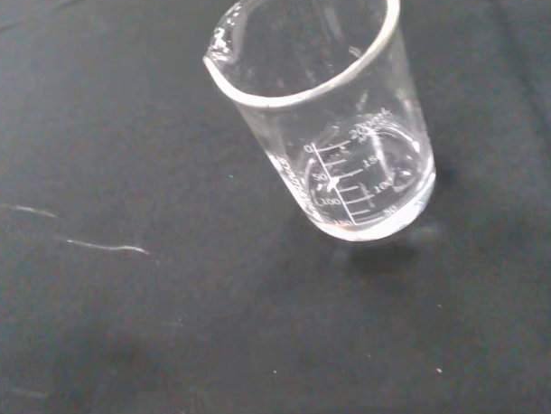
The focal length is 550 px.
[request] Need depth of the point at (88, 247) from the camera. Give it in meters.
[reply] Measured from the camera, the point at (88, 247) is 0.315 metres away.
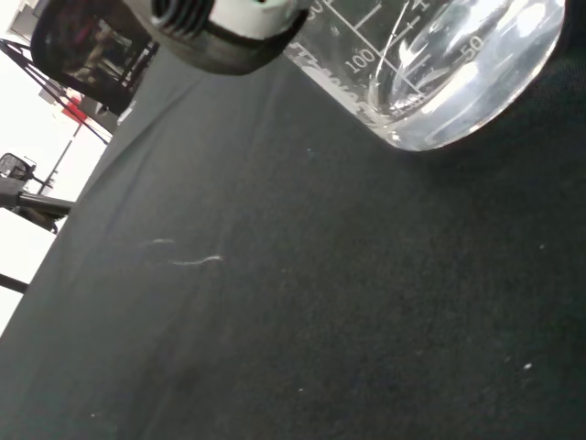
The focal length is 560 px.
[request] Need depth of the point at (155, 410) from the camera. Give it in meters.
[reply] Measured from the camera, the point at (155, 410) is 0.221 metres away.
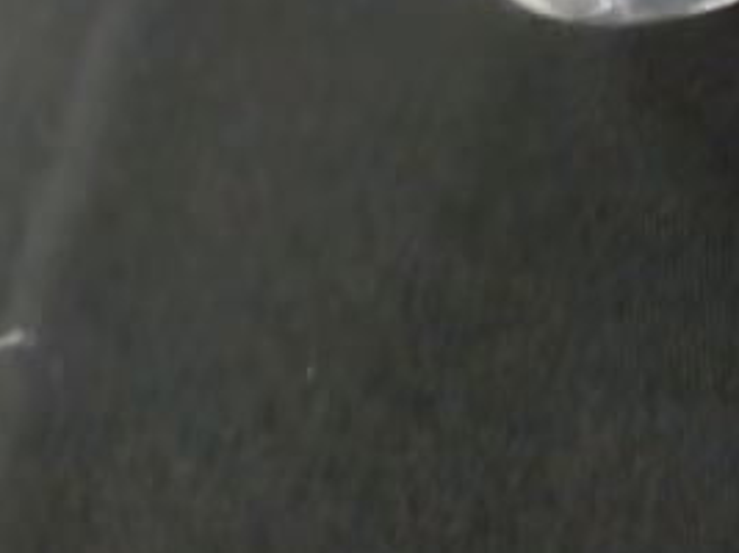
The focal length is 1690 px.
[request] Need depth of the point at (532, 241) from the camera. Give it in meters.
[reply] Measured from the camera, the point at (532, 241) is 0.155 metres away.
